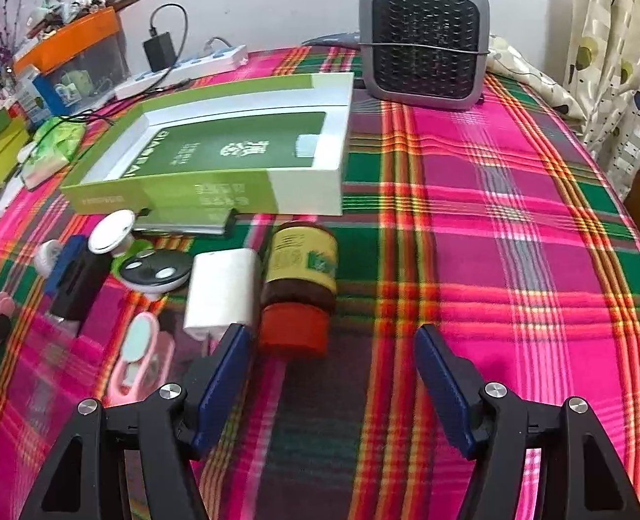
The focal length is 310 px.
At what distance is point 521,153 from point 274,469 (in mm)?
273

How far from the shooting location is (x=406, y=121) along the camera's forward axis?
0.235 meters

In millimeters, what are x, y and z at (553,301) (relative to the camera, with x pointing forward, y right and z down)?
(126, 124, 23)

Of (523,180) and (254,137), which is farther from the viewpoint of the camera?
(254,137)

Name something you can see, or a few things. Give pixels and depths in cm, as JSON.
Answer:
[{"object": "white charger", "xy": [223, 292], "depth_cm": 13.1}, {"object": "red cap", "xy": [294, 330], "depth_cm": 10.9}, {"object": "round black-and-white disc", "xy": [156, 273], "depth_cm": 14.0}, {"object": "grey fan heater", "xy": [424, 51], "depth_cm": 20.3}]

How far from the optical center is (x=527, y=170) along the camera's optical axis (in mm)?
190

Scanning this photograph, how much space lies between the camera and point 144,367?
11.2 cm

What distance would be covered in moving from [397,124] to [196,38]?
595mm

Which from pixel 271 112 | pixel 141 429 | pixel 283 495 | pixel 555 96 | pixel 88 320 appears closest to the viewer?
pixel 141 429

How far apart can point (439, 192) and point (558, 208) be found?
0.092 meters

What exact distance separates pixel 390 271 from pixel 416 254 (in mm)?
18

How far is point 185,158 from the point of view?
23.4 centimetres

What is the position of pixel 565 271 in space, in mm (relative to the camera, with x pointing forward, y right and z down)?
(135, 142, 8)

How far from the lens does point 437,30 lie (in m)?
0.184

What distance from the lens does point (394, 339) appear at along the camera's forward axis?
0.129m

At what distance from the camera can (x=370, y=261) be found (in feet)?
0.509

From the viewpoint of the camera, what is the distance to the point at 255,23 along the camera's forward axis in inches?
19.42

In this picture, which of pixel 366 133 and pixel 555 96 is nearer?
pixel 366 133
